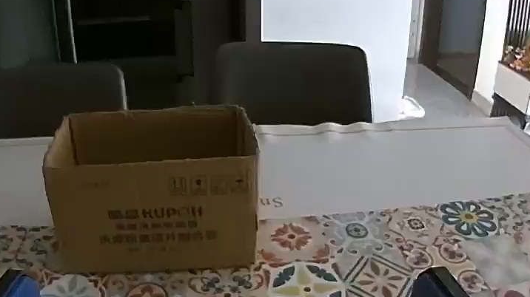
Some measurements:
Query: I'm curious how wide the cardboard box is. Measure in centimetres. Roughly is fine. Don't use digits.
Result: Twenty-three centimetres.
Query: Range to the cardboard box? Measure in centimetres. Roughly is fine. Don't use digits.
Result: Forty-seven centimetres.
